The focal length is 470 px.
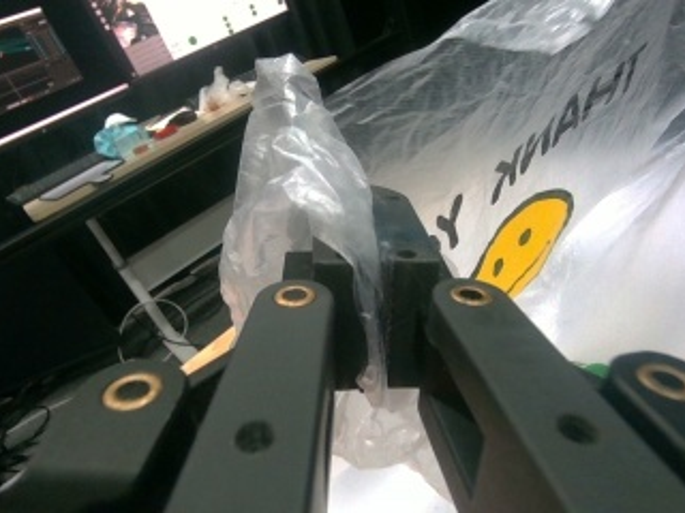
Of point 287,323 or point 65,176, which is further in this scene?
point 65,176

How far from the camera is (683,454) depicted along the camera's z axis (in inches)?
2.08

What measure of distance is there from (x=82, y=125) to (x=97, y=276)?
50.1 cm

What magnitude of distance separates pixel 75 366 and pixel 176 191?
29.60 inches

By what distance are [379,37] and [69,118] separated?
3.331 feet

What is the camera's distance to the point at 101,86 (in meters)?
1.429

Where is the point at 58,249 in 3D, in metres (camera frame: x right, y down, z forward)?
(-0.923, -0.024, 1.484)

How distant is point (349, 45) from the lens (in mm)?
1648

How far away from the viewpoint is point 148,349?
169.2 centimetres

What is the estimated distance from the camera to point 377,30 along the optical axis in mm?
1583

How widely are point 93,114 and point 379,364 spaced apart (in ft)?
5.464

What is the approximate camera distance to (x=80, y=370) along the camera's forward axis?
5.567ft

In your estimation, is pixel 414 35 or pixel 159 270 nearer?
pixel 414 35

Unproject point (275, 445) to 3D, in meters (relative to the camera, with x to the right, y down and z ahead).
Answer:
(-0.007, 0.021, 0.051)

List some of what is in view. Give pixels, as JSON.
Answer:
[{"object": "film", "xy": [296, 182]}]

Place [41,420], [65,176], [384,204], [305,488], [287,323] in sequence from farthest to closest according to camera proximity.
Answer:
[41,420] > [65,176] > [384,204] > [287,323] > [305,488]

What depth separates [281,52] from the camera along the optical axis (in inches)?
67.35

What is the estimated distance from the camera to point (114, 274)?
1579 mm
